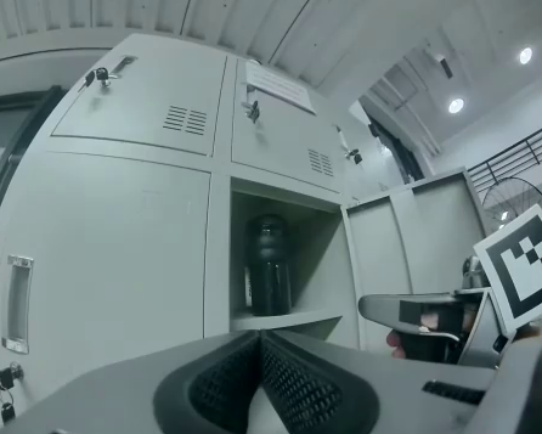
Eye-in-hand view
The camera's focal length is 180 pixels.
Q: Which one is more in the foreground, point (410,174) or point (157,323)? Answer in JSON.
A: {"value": "point (157,323)"}
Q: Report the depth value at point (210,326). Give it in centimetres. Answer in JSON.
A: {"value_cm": 18.3}
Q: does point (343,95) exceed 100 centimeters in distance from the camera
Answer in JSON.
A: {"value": true}
